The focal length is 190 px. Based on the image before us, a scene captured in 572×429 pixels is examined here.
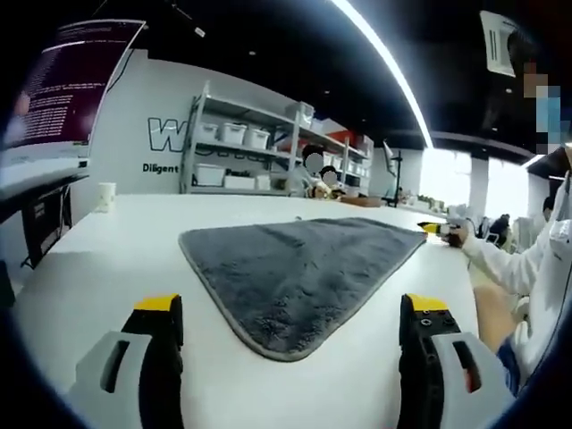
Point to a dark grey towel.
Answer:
[298, 267]

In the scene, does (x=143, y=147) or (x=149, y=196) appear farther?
(x=143, y=147)

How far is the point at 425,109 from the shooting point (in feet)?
9.54

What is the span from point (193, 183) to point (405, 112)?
14.617ft

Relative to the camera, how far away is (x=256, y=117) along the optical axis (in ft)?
8.47

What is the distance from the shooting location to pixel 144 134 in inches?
70.70

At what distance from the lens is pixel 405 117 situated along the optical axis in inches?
138.13

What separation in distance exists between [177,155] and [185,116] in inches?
22.79

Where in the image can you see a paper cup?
(105, 195)

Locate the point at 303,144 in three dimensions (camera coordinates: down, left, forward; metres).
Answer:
(-1.445, -0.278, 3.734)

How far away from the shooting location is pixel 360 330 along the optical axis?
0.491 ft

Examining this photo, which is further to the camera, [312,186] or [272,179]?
[272,179]

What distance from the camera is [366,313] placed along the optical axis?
7.01 inches

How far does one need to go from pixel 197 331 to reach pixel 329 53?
119.68 inches

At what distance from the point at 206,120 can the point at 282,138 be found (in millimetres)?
1511

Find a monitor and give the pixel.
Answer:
[71,80]

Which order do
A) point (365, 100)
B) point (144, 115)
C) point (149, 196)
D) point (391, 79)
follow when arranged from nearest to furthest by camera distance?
point (149, 196), point (144, 115), point (391, 79), point (365, 100)

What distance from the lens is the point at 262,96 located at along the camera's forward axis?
9.537 feet

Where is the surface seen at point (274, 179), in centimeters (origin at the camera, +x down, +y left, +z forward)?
(-60.9, 26.3, 324.9)

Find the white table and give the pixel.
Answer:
(107, 258)

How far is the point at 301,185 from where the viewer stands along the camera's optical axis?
6.149 feet
